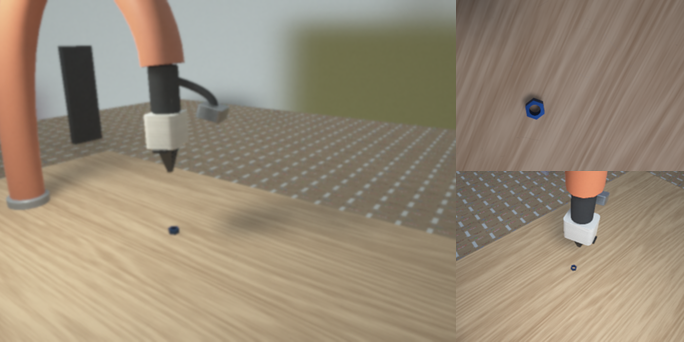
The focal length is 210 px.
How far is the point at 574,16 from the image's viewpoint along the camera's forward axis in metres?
0.219

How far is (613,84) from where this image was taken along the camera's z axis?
0.242 m

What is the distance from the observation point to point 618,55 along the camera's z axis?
0.770ft

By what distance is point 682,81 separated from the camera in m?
0.252

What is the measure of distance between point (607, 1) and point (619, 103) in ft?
0.364

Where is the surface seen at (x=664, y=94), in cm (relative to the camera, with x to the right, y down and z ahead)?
(10.7, 1.0, 25.3)

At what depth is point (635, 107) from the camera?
253 mm

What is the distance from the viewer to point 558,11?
0.216 metres

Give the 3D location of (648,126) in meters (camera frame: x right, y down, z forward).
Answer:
(0.092, 0.048, 0.261)

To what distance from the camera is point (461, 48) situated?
212 millimetres

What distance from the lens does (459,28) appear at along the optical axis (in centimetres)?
20.7

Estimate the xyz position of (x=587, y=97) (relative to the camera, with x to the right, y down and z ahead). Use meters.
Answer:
(0.019, 0.013, 0.242)

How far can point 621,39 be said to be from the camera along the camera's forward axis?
0.231 metres
